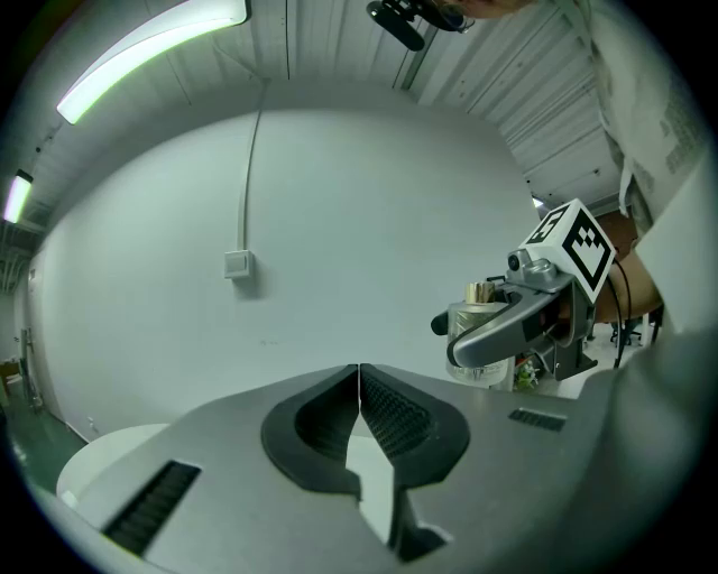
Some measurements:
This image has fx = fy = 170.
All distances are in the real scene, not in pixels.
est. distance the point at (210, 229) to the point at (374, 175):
68.5 cm.
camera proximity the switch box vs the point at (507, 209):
The switch box.
